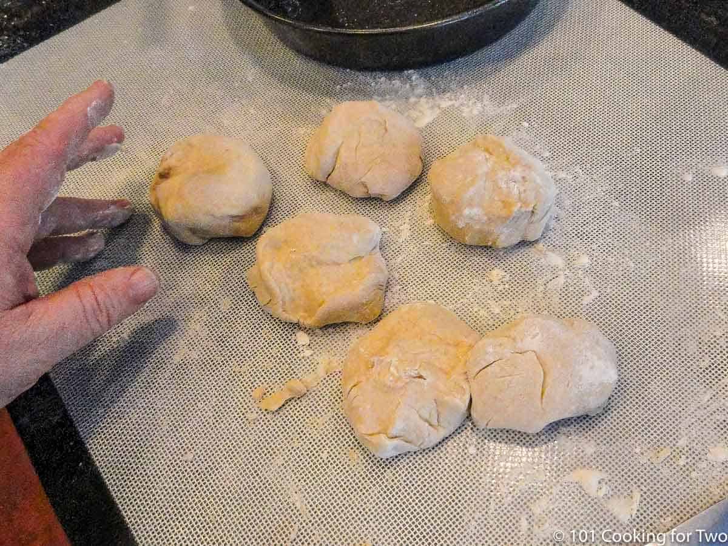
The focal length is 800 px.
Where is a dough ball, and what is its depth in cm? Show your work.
Location: (408, 379)
Endpoints: (374, 452), (443, 308)
Size in the image = sqrt((443 - 374)^2 + (452 - 308)^2) = 160 px
Physical size: about 8.2 cm
Distance = focal length * physical size / size in the image = 800 * 8.2 / 160 = 41.0 cm
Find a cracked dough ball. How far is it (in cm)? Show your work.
Location: (540, 372)
Endpoints: (472, 390), (616, 353)
Size in the image = sqrt((616 - 472)^2 + (390 - 353)^2) = 149 px
Physical size: about 7.5 cm
Distance = focal length * physical size / size in the image = 800 * 7.5 / 149 = 40.3 cm
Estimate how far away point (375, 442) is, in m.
0.40
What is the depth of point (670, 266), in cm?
44.9
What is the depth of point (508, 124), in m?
0.51
